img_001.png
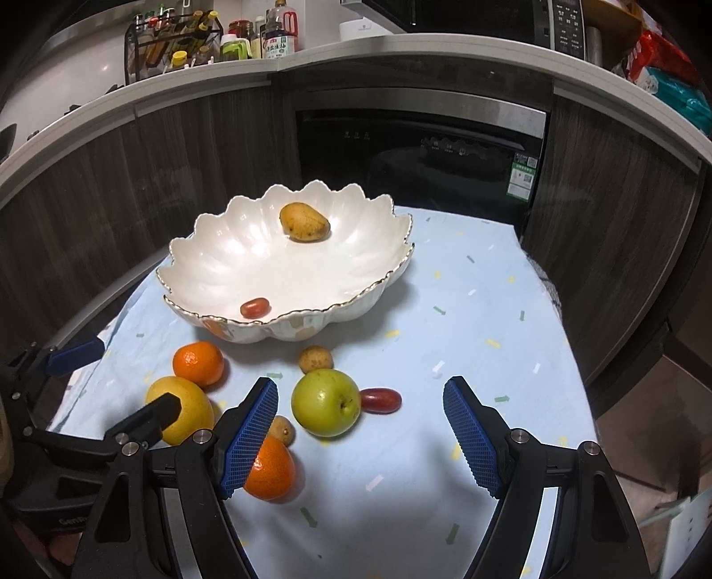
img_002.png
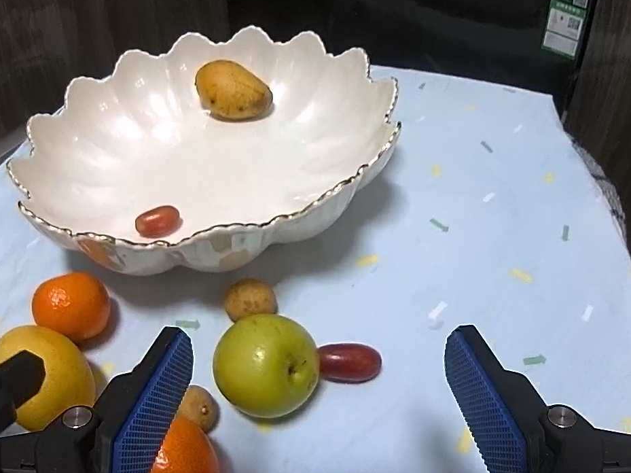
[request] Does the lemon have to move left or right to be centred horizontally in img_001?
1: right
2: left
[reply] 1
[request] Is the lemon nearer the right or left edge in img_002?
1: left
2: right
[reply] 1
